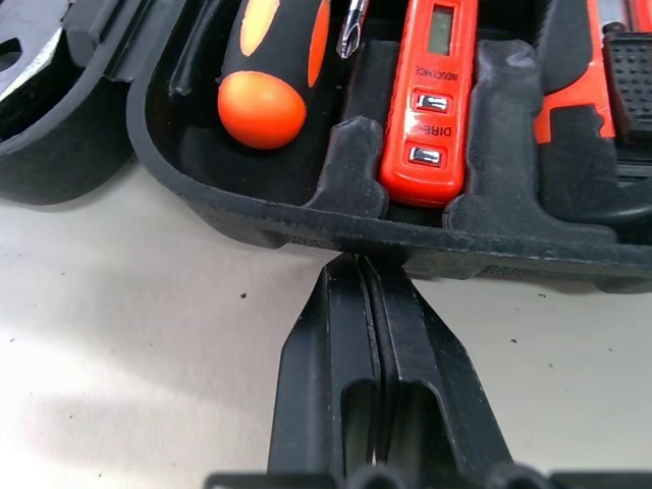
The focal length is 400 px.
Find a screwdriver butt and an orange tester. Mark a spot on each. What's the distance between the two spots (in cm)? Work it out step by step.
Screwdriver butt: at (263, 108), depth ≈ 9.3 cm
Orange tester: at (432, 97), depth ≈ 9.2 cm
Offset across the image ≈ 3.9 cm
Depth offset = 9.3 − 9.2 = 0.1 cm
Total distance = √(offset across the image² + depth offset²) = √(3.9² + 0.1²) = 3.9 cm
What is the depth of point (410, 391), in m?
0.06
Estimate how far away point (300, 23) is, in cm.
9.7
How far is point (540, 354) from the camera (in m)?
0.10
